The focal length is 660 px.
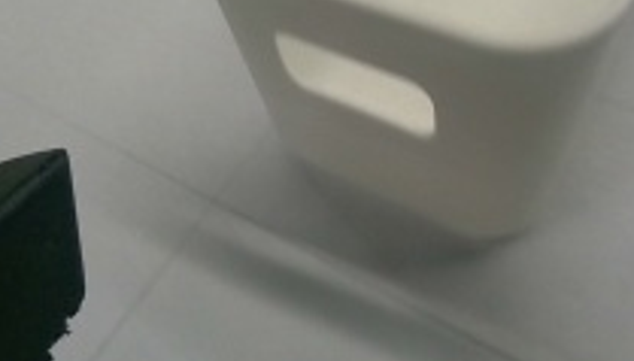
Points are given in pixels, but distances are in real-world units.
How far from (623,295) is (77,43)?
21.5cm

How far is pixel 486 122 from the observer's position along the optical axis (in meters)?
0.134

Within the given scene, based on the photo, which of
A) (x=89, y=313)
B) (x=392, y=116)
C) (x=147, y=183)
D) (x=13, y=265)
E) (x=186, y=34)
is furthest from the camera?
(x=186, y=34)

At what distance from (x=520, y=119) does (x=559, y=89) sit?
1.1cm

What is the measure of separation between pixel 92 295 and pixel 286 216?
0.209 ft

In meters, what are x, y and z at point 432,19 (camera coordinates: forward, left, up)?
(0.115, -0.020, 0.029)

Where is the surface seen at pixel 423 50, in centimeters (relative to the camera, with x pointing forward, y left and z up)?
(12.1, -2.0, 2.4)

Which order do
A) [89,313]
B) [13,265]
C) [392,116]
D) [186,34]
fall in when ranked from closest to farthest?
1. [13,265]
2. [392,116]
3. [89,313]
4. [186,34]

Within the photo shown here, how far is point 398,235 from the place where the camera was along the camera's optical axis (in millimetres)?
202

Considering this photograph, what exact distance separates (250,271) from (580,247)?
0.323 ft

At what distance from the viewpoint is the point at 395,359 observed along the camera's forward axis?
7.25 inches

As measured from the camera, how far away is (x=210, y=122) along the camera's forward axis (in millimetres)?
233

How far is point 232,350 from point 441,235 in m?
0.070

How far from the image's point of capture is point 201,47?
251 millimetres

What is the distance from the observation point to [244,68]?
24.3 centimetres

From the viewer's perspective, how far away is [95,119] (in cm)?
24.1

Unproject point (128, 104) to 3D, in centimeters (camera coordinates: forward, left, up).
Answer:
(24.2, 6.8, 2.8)

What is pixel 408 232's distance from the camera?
20.2 centimetres

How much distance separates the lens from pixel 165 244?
212 millimetres

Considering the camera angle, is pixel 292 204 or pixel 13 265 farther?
pixel 292 204

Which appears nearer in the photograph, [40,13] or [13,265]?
[13,265]

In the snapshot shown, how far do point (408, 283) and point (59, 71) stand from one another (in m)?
0.158

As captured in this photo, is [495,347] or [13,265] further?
[495,347]
